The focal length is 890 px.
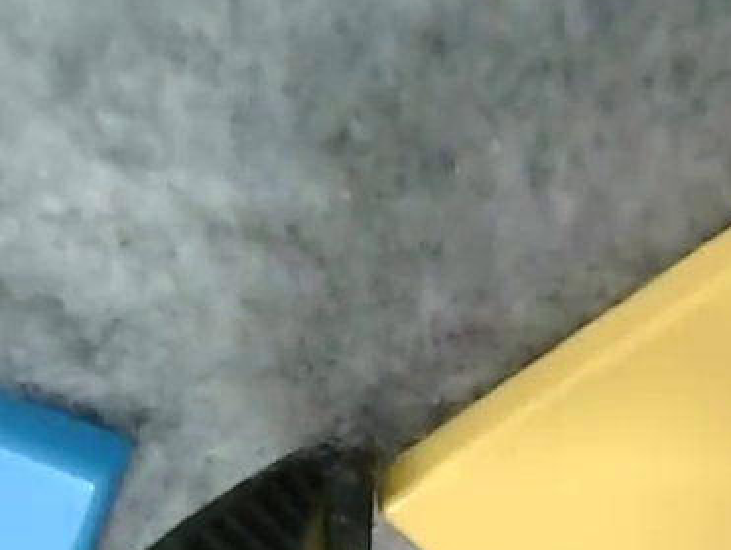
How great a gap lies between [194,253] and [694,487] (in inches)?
2.56

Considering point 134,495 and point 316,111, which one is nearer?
point 316,111

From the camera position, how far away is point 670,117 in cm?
9.2

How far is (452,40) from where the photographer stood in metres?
0.091

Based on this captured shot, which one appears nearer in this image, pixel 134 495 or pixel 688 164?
pixel 688 164

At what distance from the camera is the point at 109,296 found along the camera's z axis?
10.7cm

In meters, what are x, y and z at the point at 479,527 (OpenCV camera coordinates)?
(0.014, 0.031, 0.107)

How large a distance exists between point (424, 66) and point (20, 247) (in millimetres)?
51

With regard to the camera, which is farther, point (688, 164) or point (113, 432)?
point (113, 432)

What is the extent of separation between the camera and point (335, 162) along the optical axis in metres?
0.098

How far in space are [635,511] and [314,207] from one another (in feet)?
0.174

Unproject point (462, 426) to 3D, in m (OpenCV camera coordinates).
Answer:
(0.012, 0.018, 0.106)

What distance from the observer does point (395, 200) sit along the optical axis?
0.099m

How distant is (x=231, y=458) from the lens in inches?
4.55

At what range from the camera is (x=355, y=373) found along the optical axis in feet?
0.356

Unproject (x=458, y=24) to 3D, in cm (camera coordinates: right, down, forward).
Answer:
(0.9, -2.5, 9.0)

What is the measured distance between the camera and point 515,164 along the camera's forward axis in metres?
0.096

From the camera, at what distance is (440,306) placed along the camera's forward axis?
0.341 ft

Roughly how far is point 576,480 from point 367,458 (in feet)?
0.085

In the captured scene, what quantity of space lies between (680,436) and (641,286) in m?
0.018

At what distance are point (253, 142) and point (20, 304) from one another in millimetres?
36
